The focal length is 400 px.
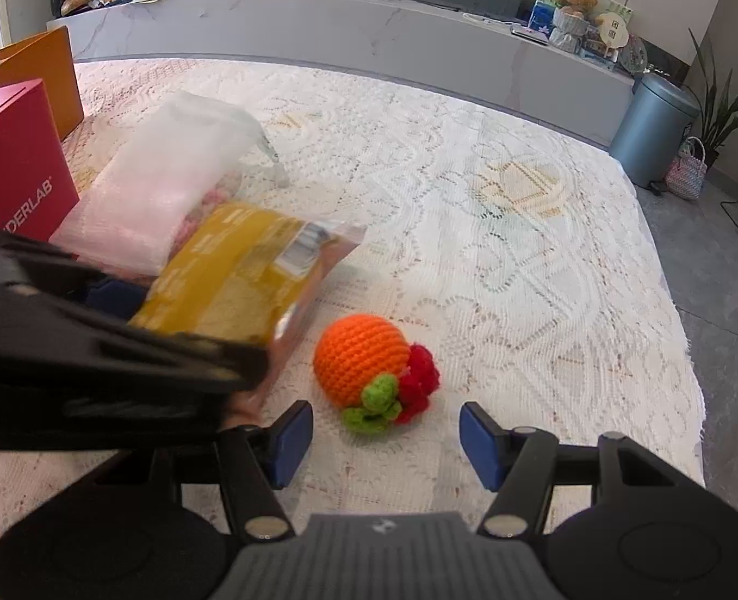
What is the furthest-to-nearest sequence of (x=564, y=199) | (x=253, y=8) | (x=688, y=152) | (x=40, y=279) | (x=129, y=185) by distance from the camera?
(x=253, y=8) → (x=688, y=152) → (x=564, y=199) → (x=129, y=185) → (x=40, y=279)

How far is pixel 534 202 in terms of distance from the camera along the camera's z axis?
30.2 centimetres

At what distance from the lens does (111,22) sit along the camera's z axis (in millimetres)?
1417

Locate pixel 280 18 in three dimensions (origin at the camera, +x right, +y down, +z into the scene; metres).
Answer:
(-0.369, -1.136, 1.330)

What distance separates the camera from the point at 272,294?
0.585 ft

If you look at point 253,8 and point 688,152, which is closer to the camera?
point 688,152

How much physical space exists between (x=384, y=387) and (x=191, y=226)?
12.9 centimetres

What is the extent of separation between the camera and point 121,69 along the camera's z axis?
0.427 meters

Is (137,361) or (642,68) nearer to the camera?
(137,361)

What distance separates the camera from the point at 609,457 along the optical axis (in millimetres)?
74

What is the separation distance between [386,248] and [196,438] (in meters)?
0.177

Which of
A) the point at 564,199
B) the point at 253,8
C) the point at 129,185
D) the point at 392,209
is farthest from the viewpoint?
the point at 253,8

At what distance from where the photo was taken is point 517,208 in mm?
292

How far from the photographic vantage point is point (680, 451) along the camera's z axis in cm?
17.8

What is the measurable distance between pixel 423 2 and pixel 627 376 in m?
1.679

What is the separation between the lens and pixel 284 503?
0.492 ft

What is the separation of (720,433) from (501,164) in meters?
0.827

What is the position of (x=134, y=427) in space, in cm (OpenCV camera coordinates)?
(-5.4, 2.8, 7.8)

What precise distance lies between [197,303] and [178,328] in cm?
1.4

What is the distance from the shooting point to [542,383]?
0.200 m

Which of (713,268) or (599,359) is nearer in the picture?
(599,359)

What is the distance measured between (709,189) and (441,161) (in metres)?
1.897

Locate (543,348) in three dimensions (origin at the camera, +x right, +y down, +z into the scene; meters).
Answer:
(0.098, 0.027, 0.214)
